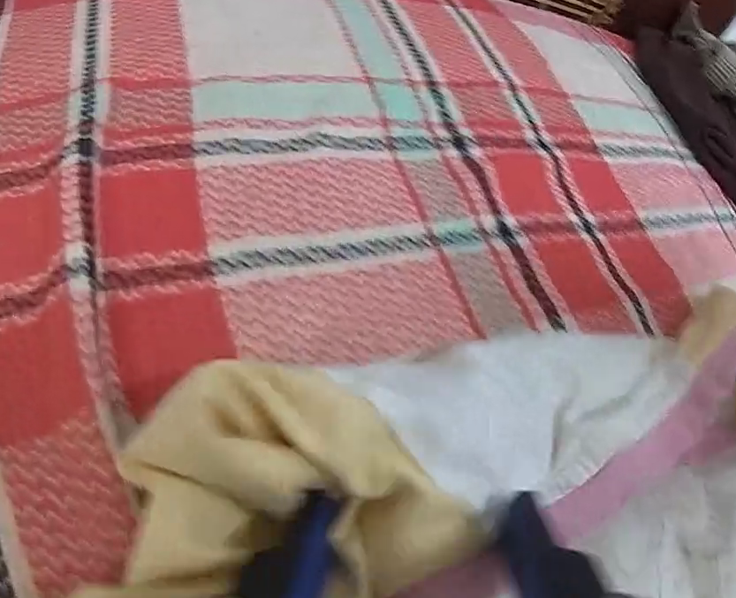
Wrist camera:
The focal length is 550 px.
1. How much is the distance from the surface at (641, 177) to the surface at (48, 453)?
Roughly 28.9 centimetres
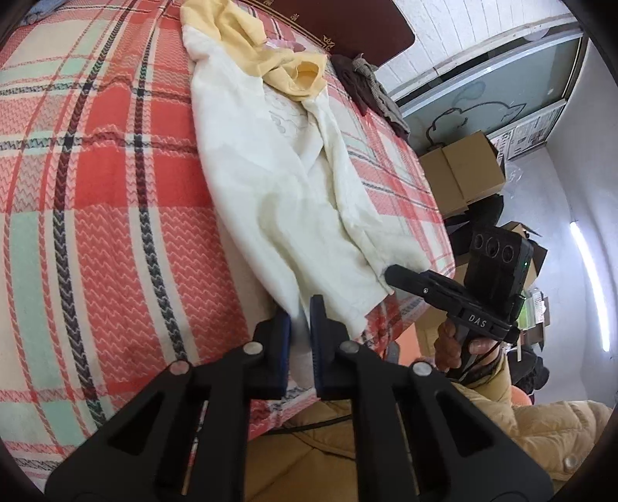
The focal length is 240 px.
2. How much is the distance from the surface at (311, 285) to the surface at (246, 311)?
Roughly 3.9 centimetres
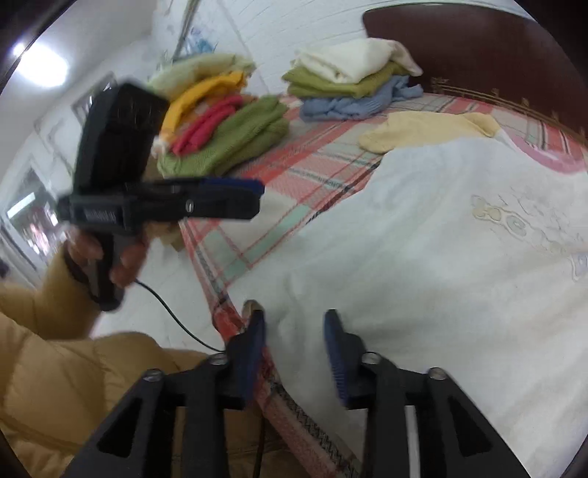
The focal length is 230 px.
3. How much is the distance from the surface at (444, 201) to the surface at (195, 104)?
Roughly 39.3 centimetres
